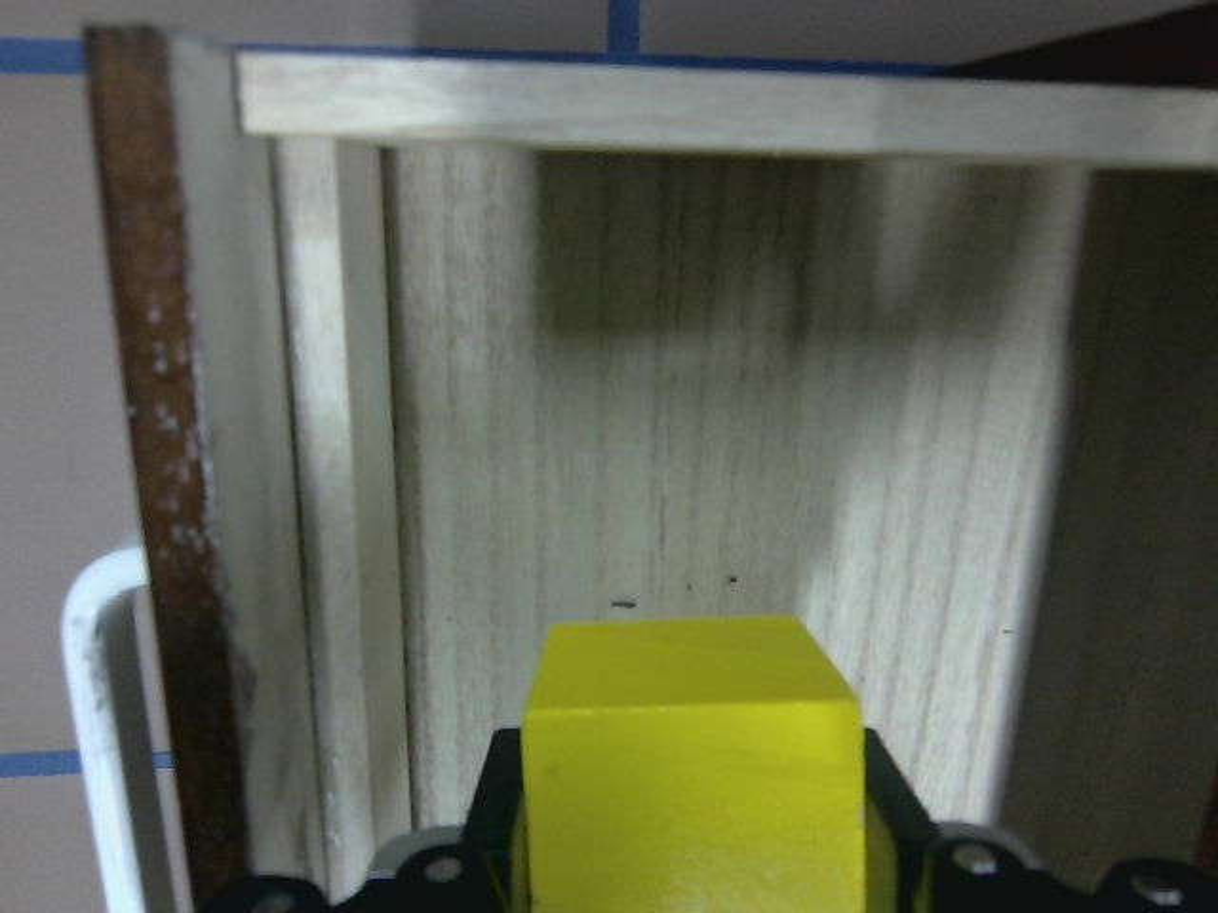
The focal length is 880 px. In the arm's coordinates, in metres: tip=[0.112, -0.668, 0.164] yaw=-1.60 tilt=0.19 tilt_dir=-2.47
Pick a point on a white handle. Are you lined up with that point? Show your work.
White handle: at (84, 721)
Where the gripper would land: (682, 776)
Gap right in the image ≈ -0.106 m
Gap up in the image ≈ 0.014 m
Image right, in the arm's axes = (cos(yaw), sin(yaw)) = (cos(-1.60), sin(-1.60)) = (-0.029, -1.000)
Image up, in the arm's axes = (-sin(yaw), cos(yaw)) = (1.000, -0.029)
Move = gap right × image right + gap up × image up = -0.106 × (-0.029, -1.000) + 0.014 × (1.000, -0.029) = (0.017, 0.106) m
Target = tip + move = (0.112, -0.668) + (0.017, 0.106) = (0.129, -0.562) m
Distance to move = √(0.017² + 0.106²) = 0.107 m
Lined up (within 0.02 m)? 0.107 ≥ 0.02, so no
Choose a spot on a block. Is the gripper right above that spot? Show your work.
Block: at (689, 761)
Where the gripper would land: (682, 776)
Gap right in the image ≈ -0.004 m
Gap up in the image ≈ 0.019 m
Image right, in the arm's axes = (cos(yaw), sin(yaw)) = (cos(-1.60), sin(-1.60)) = (-0.029, -1.000)
Image up, in the arm's axes = (-sin(yaw), cos(yaw)) = (1.000, -0.029)
Move = gap right × image right + gap up × image up = -0.004 × (-0.029, -1.000) + 0.019 × (1.000, -0.029) = (0.019, 0.003) m
Target = tip + move = (0.112, -0.668) + (0.019, 0.003) = (0.131, -0.665) m
Distance to move = √(0.019² + 0.003²) = 0.019 m
Lined up (within 0.02 m)? 0.019 < 0.02, so yes
